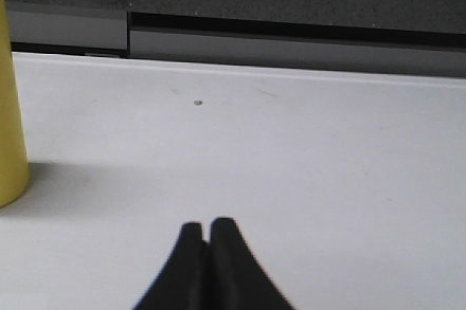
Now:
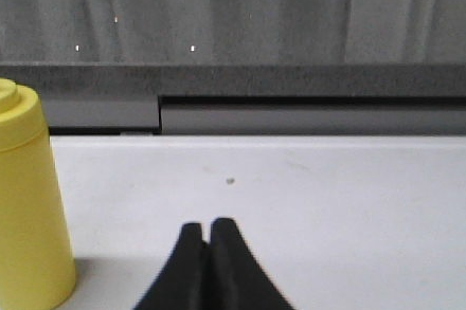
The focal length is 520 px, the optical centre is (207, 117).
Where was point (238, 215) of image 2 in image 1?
[205, 132]
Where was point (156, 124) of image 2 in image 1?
[124, 46]
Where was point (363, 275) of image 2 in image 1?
[330, 191]
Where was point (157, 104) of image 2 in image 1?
[126, 22]
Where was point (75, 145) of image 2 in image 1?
[36, 59]
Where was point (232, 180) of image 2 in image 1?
[200, 102]
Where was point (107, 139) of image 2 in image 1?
[71, 56]
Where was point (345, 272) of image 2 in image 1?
[312, 187]
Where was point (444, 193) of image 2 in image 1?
[414, 123]
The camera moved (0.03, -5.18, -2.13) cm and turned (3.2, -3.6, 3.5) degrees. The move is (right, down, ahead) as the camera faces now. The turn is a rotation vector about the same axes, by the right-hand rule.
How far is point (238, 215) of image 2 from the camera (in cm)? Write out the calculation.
In image 1: (205, 132)
Lens distortion: small
Without the rotation = (205, 132) rotated by (-3.2, 3.6, -3.5) degrees = (240, 160)
Shift in y = 160 - 215 = -55 px
Pixels from centre = 160 - 117 = 43 px
Depth = (focal length × move down - pixels from centre × move ahead) / shift = (520 × (-5.18) - 43 × (-2.13)) / (-55) = (-2693.6 - (-91.59)) / (-55) = -2602.01 / (-55) = 47.3 cm
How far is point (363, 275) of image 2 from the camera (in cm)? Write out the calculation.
In image 1: (330, 191)
Lens distortion: small
Without the rotation = (330, 191) rotated by (-3.2, 3.6, -3.5) degrees = (372, 214)
Shift in y = 214 - 275 = -61 px
Pixels from centre = 214 - 117 = 97 px
Depth = (focal length × move down - pixels from centre × move ahead) / shift = (520 × (-5.18) - 97 × (-2.13)) / (-61) = (-2693.6 - (-206.61)) / (-61) = -2486.99 / (-61) = 40.8 cm
